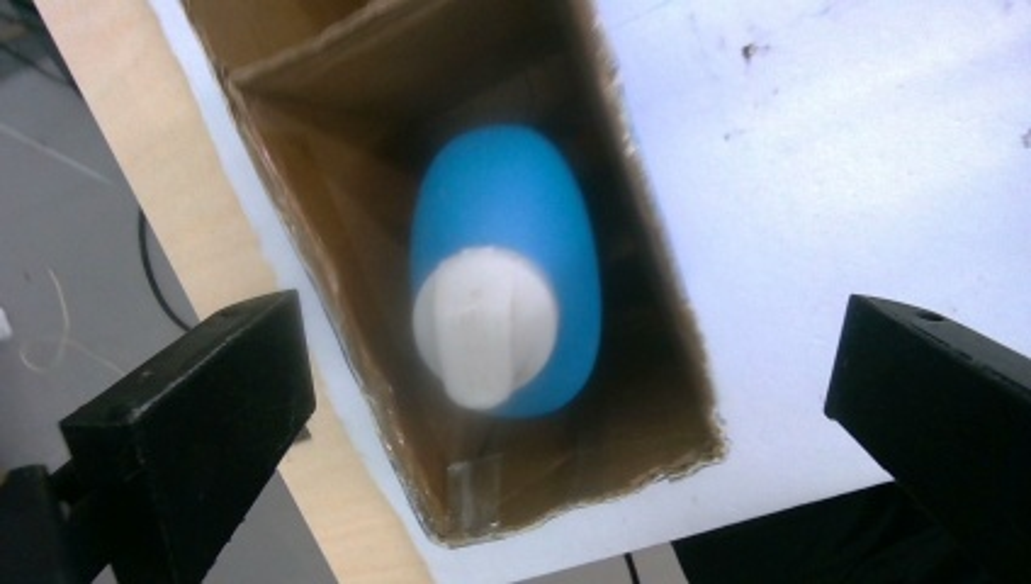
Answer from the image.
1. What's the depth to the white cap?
about 109 millimetres
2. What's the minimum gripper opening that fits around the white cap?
about 31 millimetres
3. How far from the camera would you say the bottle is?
about 112 millimetres
